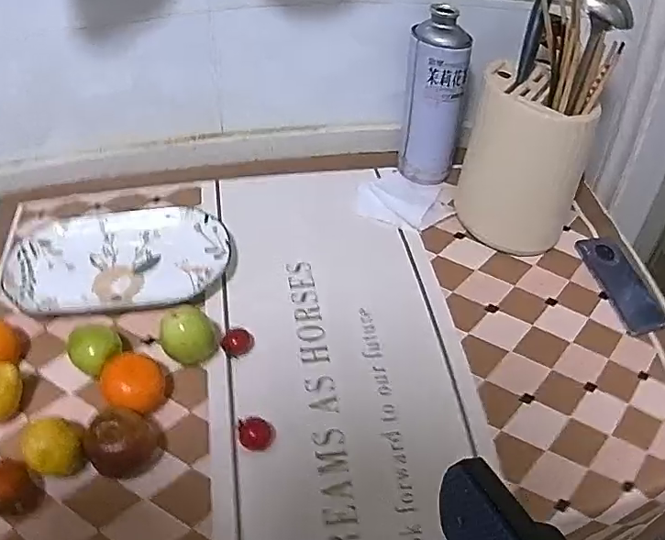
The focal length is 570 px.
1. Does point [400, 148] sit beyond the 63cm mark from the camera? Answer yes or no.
yes
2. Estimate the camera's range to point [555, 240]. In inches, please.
27.9
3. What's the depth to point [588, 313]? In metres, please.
0.645
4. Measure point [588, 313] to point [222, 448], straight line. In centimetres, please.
45.5
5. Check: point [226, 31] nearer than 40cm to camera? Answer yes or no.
no
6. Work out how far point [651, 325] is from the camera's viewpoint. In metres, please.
0.630
